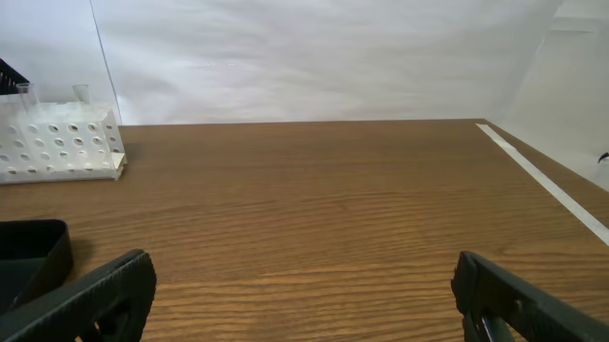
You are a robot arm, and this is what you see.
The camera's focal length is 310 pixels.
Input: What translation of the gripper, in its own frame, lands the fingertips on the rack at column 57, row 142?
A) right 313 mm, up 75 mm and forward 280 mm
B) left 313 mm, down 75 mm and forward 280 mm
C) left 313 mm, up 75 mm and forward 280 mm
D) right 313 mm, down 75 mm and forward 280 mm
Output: B
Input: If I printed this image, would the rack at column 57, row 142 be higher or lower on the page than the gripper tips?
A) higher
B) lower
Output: A
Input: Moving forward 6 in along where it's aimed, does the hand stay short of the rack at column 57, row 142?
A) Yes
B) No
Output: A
